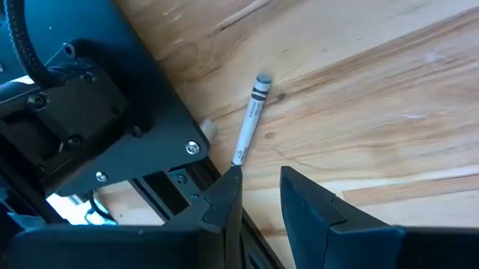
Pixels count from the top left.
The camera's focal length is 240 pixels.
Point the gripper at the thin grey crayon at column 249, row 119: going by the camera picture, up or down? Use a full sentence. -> To line up on the thin grey crayon at column 249, row 119, the camera view shows the gripper should go up.
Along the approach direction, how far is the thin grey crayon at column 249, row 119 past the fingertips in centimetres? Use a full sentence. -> In the pointing direction, the distance still to close between the jaws and the thin grey crayon at column 249, row 119 is 4.7 centimeters.
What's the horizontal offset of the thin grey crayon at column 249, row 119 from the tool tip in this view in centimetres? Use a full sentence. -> The side offset from the fingertips to the thin grey crayon at column 249, row 119 works out to 0.5 centimeters to the left.
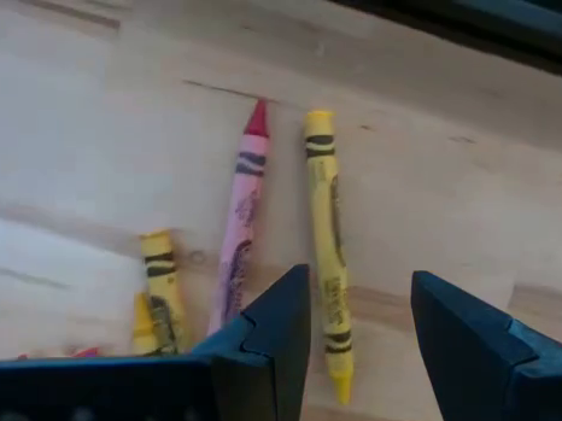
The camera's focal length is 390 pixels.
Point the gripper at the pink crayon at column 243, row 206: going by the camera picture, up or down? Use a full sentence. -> To line up on the pink crayon at column 243, row 206, the camera view shows the gripper should go up.
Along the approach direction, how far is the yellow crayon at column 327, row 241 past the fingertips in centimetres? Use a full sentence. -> In the pointing direction, the distance still to close between the jaws and the yellow crayon at column 327, row 241 is 1.8 centimeters.
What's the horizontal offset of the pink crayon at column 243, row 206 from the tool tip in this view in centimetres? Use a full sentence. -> The side offset from the fingertips to the pink crayon at column 243, row 206 works out to 3.9 centimeters to the left.
